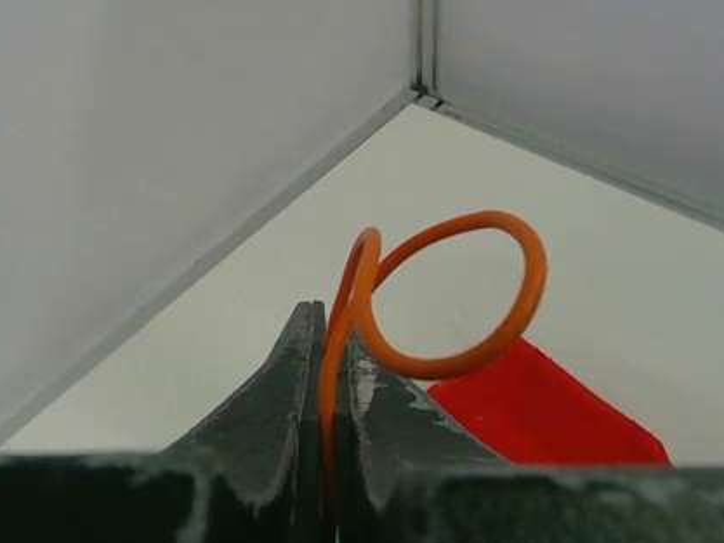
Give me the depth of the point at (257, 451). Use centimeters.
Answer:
7.8 cm.
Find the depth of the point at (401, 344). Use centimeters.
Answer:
68.9 cm.
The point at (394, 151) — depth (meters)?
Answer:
0.873 m.
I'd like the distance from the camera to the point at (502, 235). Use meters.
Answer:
0.775 m.
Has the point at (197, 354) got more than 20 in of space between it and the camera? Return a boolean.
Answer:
True
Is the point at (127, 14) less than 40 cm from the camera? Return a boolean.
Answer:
False
